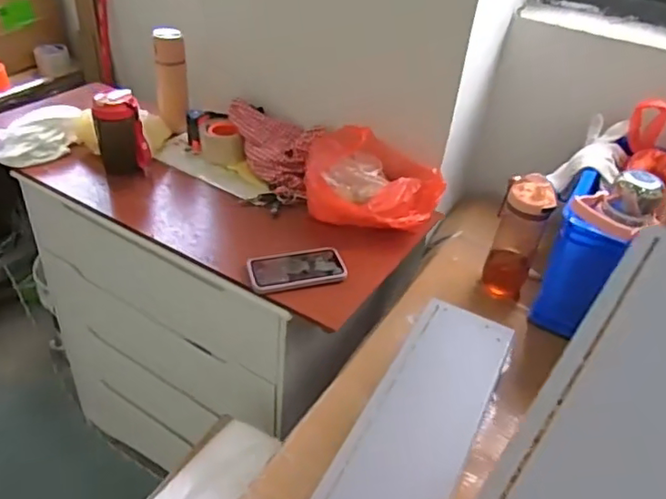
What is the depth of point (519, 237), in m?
0.954
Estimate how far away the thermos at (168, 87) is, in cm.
128.1
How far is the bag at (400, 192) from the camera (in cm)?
107.0
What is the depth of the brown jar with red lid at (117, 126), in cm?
116.3
